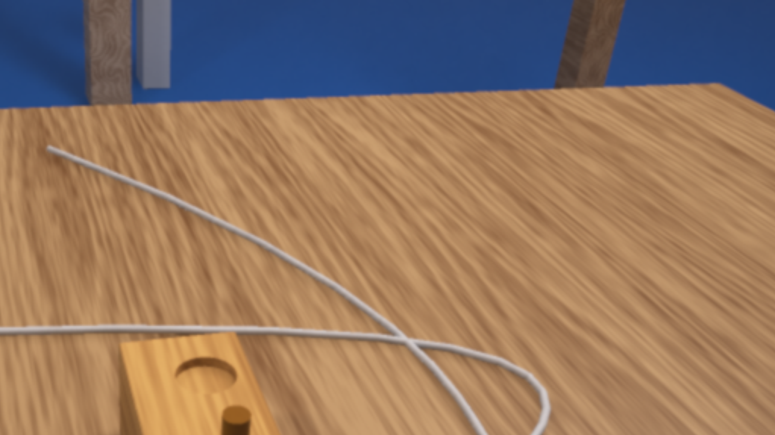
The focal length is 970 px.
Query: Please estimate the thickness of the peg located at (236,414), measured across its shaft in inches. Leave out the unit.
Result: 0.3
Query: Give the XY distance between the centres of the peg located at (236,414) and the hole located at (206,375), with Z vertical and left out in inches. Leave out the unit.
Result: 1.6
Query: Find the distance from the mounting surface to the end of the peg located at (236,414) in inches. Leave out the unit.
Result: 0.6
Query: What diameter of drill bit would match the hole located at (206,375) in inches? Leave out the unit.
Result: 0.8
